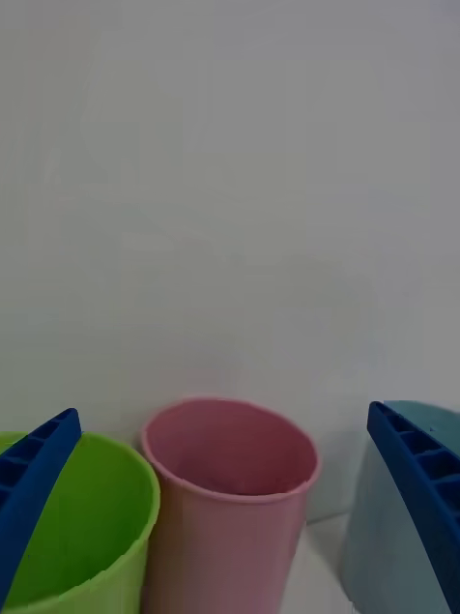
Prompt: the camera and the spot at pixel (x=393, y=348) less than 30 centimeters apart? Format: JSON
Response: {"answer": false}

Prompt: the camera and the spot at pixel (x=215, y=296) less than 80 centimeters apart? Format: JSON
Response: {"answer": true}

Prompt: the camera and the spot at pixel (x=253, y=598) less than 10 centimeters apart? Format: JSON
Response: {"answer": false}

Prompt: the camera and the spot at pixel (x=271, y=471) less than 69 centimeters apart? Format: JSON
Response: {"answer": true}

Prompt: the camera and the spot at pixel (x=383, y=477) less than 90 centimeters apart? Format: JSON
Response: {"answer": true}

